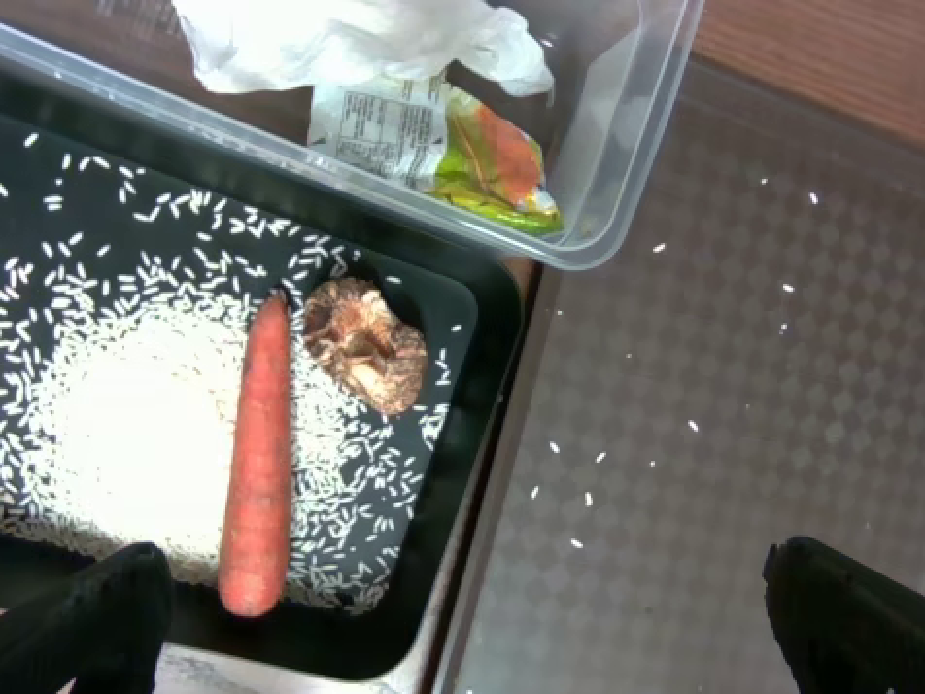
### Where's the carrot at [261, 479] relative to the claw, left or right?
Left

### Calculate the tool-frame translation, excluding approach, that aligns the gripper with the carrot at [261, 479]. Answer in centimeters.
8.7 centimeters left, then 9.1 centimeters down

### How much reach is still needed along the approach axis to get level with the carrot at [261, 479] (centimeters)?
14.1 centimeters

